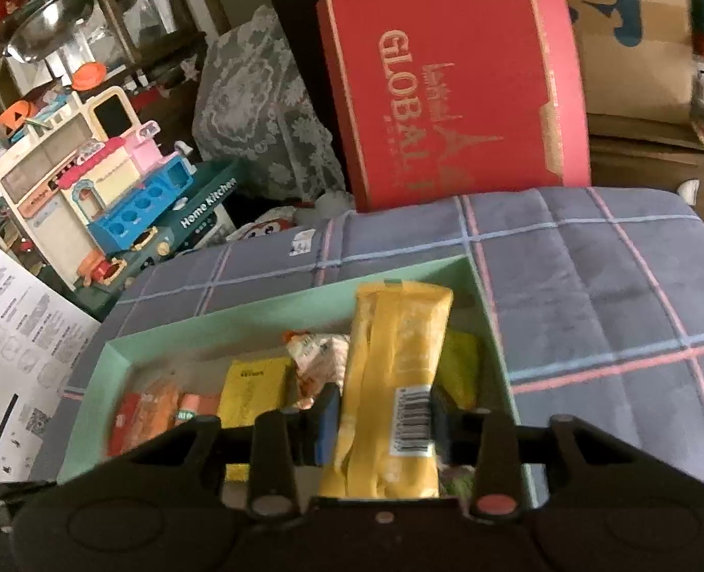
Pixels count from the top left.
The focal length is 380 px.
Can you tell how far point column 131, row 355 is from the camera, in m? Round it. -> Roughly 0.37 m from the viewpoint.
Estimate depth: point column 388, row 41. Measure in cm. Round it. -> I'd say 43 cm.
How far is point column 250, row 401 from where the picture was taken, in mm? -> Maybe 280 mm.
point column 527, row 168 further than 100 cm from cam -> no
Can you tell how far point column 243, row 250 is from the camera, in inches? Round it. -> Looks like 19 in.
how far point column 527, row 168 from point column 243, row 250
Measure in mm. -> About 387 mm apart.
